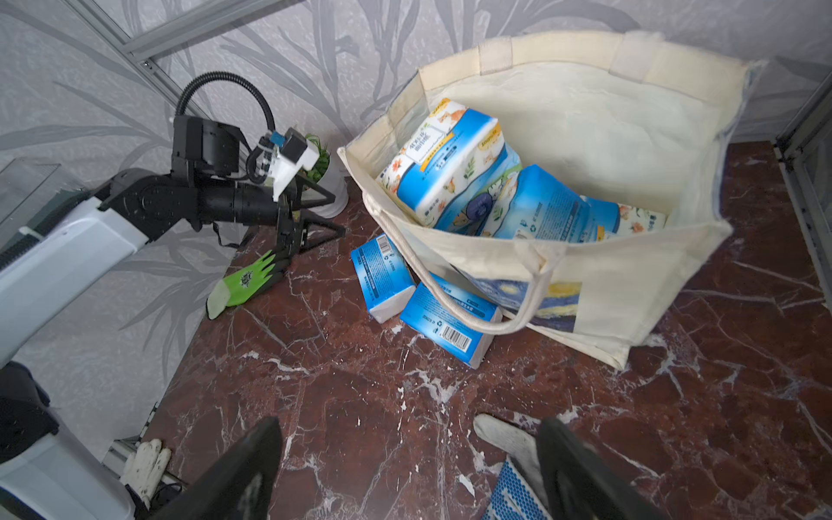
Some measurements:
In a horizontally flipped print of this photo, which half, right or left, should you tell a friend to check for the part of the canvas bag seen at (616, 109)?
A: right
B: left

B

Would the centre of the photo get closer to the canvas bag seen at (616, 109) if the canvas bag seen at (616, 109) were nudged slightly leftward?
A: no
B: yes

B

